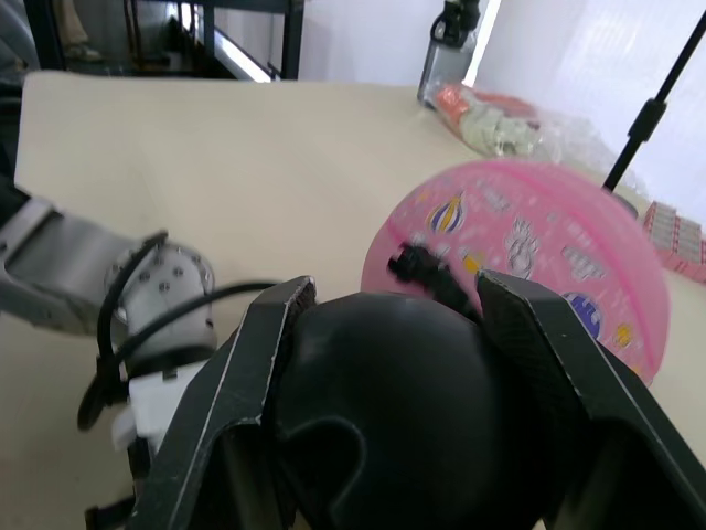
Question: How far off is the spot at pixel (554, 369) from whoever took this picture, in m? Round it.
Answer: 0.06 meters

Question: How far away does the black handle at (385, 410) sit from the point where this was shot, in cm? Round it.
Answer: 6 centimeters

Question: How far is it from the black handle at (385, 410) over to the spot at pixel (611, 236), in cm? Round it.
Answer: 20 centimeters

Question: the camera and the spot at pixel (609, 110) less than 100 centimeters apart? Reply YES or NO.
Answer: YES

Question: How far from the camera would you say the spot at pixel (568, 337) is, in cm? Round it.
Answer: 7 centimeters

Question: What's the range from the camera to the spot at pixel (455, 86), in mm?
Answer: 780 millimeters

